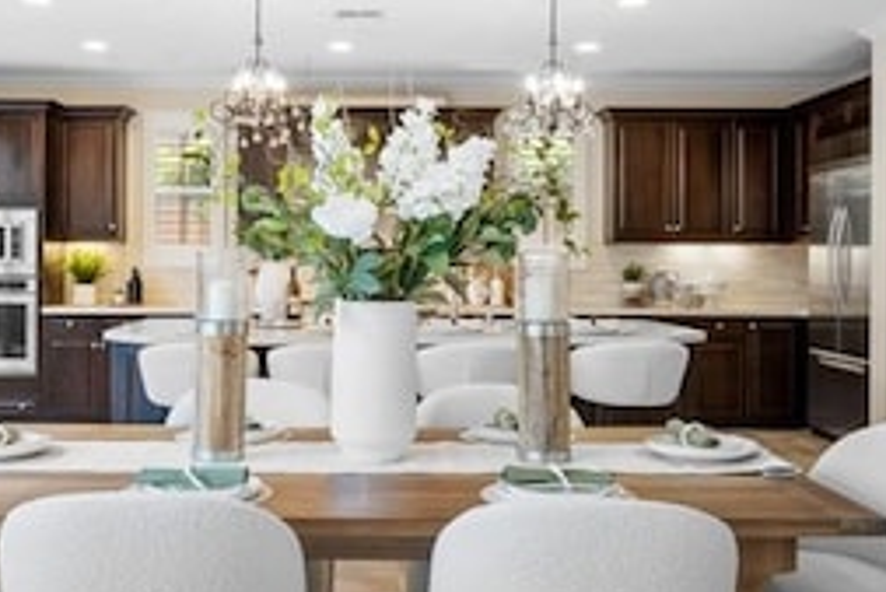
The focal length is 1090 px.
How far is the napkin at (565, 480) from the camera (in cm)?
219.8
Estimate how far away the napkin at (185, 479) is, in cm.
214.2
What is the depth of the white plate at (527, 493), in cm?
210.2
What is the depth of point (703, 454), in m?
2.44
